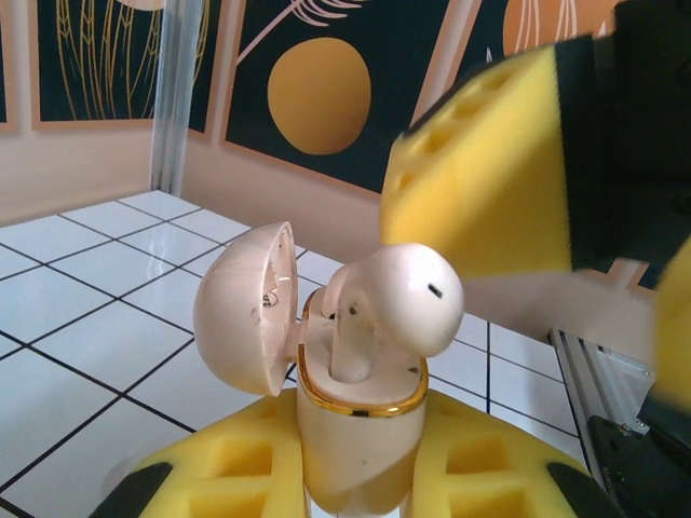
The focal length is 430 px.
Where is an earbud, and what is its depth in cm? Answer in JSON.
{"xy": [400, 297], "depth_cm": 5.7}
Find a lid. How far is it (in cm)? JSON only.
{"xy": [245, 304], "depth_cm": 7.4}
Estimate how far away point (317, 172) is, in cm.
72.2
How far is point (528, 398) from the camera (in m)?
0.485
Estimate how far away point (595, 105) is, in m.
0.105
